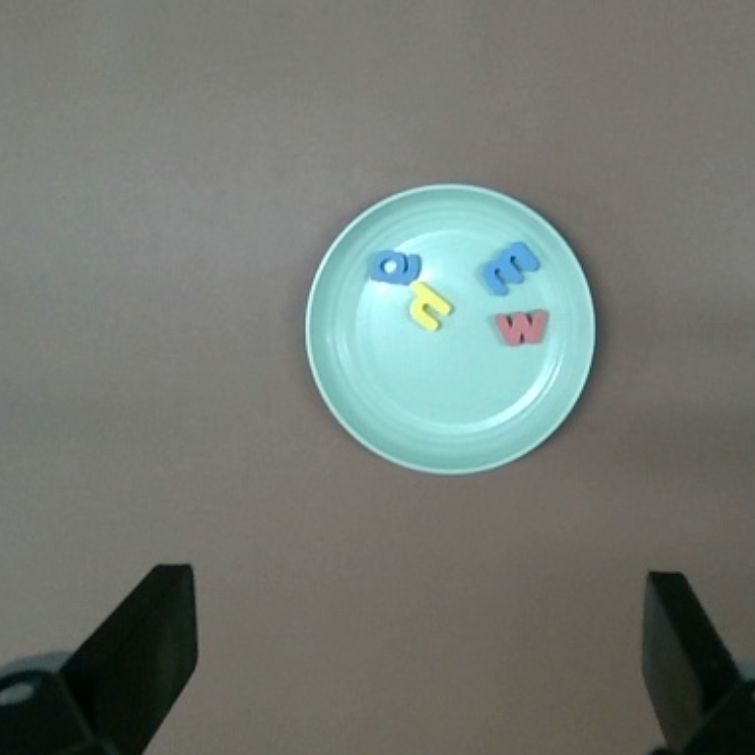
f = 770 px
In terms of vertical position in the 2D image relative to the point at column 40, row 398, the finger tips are further down.
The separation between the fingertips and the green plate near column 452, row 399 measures 15.2 inches.
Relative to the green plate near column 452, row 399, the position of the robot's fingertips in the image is lower.
